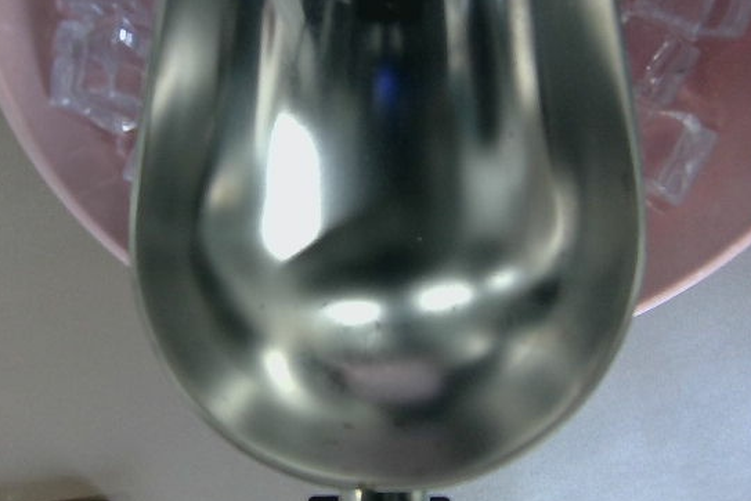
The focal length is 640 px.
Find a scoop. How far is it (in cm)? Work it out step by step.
Pixel: (387, 202)
Edge pixels: (137, 179), (638, 179)
Size in the image = 638 − 137 = 501 px
Physical size ≈ 9.8 cm
Depth = focal length × physical size ÷ size in the image = 640 × 9.8 ÷ 501 = 12.5 cm
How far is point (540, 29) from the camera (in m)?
0.130
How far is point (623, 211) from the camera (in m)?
0.128
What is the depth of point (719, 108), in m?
0.174
